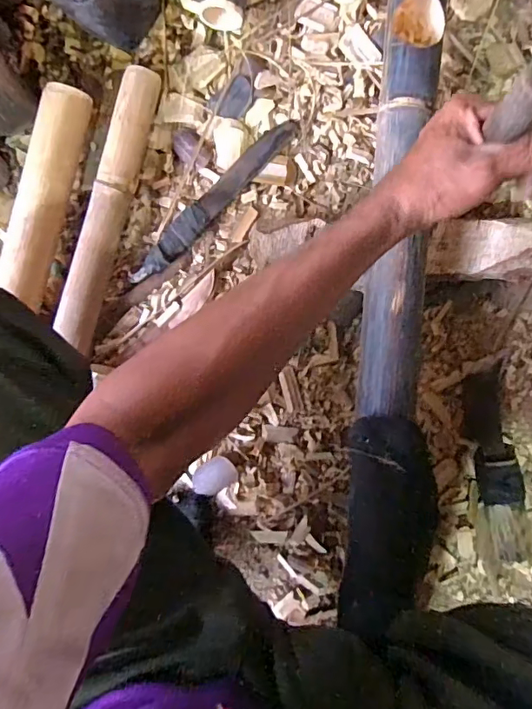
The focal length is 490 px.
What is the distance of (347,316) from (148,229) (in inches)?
11.14

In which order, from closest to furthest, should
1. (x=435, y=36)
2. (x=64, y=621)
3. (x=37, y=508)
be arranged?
1. (x=64, y=621)
2. (x=37, y=508)
3. (x=435, y=36)

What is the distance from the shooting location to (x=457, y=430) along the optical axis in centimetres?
59.9

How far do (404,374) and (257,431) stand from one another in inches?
8.04

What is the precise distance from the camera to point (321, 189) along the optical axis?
0.605 metres

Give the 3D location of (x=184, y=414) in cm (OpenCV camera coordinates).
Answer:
(-4.7, 3.2, 31.0)

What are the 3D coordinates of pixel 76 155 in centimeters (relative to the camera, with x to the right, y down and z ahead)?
(-23.3, -25.4, 60.7)

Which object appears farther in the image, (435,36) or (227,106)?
(227,106)

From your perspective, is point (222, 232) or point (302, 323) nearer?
point (302, 323)

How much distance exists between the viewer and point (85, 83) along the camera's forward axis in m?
0.632

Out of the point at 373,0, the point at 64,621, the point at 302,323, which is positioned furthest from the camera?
the point at 373,0

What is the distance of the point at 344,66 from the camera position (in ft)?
1.892

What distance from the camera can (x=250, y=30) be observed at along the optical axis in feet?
1.941

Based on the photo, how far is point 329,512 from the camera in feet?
2.070

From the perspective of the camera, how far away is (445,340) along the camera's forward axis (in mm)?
599

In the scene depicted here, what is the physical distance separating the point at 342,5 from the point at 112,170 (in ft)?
1.178

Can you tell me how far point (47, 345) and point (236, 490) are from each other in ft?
0.980

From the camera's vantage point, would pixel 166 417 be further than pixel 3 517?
Yes

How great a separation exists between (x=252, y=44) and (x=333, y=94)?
12.5cm

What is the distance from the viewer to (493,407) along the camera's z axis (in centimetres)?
59.6

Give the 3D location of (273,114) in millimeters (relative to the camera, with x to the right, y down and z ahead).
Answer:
(11, -314, 601)

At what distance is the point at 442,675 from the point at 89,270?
20.32 inches

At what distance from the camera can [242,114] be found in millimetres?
603
